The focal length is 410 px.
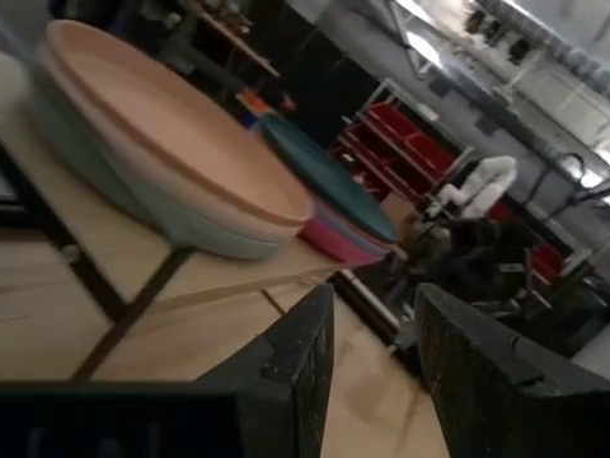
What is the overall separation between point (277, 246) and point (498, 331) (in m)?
0.191

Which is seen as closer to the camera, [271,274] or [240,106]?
[271,274]

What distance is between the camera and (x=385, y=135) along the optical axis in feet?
14.565

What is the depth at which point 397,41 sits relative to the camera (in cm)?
461.0

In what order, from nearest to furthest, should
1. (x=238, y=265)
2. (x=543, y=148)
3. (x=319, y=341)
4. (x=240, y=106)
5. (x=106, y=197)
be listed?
1. (x=319, y=341)
2. (x=106, y=197)
3. (x=238, y=265)
4. (x=240, y=106)
5. (x=543, y=148)

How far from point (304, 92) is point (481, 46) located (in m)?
1.959

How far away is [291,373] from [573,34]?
14.075ft

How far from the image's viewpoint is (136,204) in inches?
7.84

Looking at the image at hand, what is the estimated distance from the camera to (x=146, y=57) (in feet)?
1.037

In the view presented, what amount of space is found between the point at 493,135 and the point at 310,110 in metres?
2.048

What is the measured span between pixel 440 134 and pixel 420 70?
2.614 feet

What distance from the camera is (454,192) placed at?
8.728 ft

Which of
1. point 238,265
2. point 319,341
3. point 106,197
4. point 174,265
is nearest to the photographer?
point 319,341

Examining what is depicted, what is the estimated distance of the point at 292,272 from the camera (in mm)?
296

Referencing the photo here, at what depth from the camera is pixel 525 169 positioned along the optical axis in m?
4.302

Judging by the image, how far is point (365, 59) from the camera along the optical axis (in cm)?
470.7

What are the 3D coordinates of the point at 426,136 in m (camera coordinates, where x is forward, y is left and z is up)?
(4.374, -1.318, 1.001)

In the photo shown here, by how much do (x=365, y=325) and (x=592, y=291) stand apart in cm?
459.4

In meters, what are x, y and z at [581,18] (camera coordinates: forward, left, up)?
(3.205, -2.291, 1.751)

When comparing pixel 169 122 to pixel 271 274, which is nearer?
pixel 271 274

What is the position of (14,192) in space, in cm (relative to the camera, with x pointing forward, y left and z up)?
(18.5, 12.3, 1.5)

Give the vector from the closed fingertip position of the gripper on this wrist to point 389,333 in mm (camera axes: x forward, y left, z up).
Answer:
(670, -143, -181)

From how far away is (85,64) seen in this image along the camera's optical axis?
0.251 m

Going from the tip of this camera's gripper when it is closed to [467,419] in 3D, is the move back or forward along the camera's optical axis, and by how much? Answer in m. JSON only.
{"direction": "back", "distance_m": 0.036}

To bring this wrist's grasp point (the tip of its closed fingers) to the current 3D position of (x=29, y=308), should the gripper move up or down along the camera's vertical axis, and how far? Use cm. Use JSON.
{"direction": "down", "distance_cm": 3.8}

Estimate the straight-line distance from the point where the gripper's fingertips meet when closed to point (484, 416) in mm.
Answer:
45

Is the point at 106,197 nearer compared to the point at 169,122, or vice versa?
the point at 106,197
